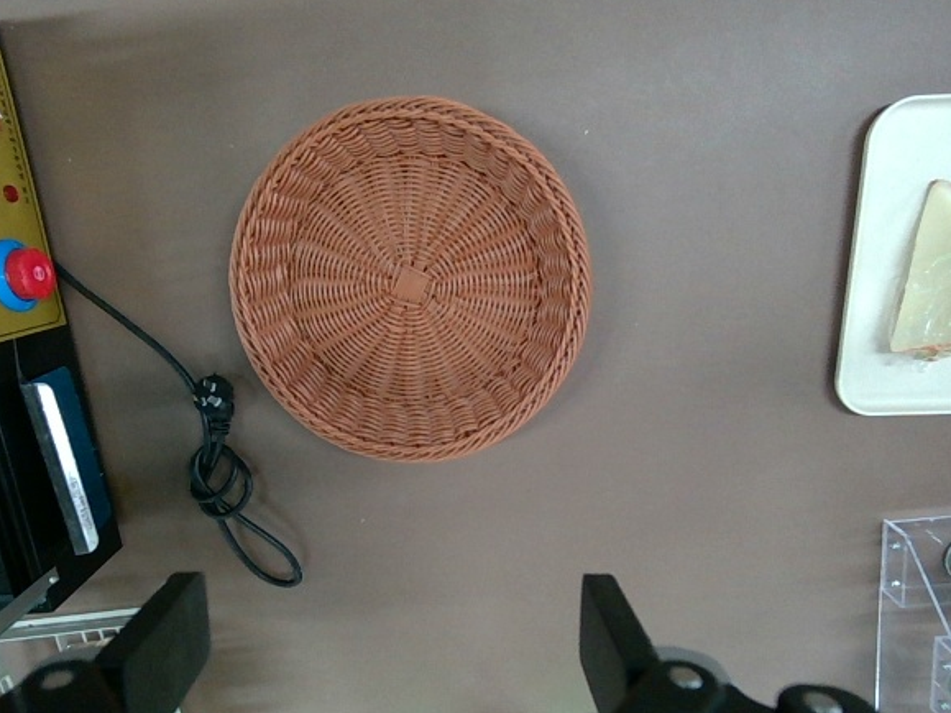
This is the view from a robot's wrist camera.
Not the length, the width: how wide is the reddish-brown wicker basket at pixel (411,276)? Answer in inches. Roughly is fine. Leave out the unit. 11
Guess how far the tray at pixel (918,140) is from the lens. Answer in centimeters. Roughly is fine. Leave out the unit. 51
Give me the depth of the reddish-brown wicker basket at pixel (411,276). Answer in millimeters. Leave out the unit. 546
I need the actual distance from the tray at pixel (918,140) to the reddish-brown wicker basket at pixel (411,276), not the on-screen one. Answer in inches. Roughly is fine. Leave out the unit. 17
